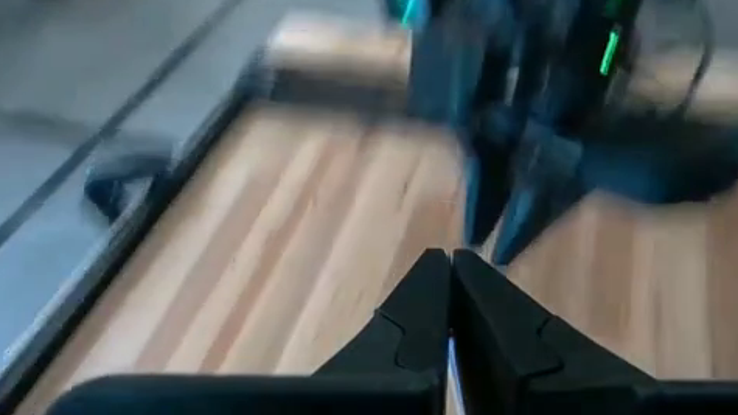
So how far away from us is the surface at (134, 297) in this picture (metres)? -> 0.460 m.
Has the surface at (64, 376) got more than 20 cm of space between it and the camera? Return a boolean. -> True
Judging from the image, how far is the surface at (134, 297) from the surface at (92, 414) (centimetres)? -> 46.6 cm.
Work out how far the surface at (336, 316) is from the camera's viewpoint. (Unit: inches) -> 16.3 in.
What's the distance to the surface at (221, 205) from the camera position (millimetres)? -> 512 mm.
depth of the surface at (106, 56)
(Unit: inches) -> 93.4 in.
